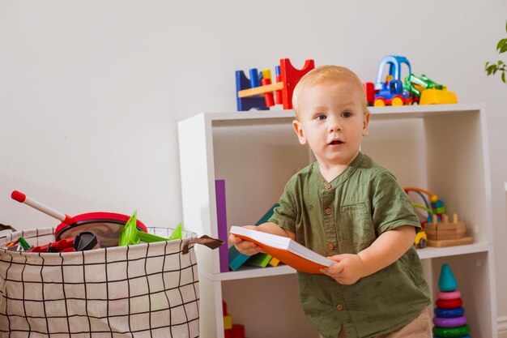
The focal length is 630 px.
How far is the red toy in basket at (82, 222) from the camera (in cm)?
133.9
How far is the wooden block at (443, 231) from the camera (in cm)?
183.5
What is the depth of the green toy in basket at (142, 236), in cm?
129.5
